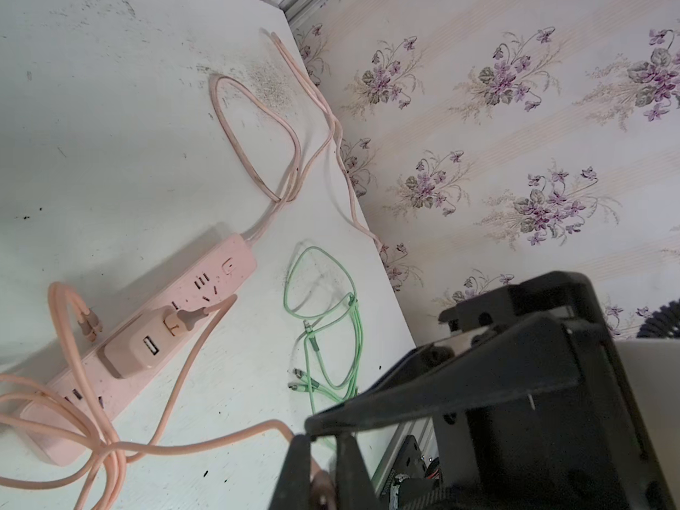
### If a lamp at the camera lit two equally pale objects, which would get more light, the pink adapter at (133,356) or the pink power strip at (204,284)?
The pink adapter

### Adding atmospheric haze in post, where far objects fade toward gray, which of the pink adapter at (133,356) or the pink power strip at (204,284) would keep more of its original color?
The pink adapter

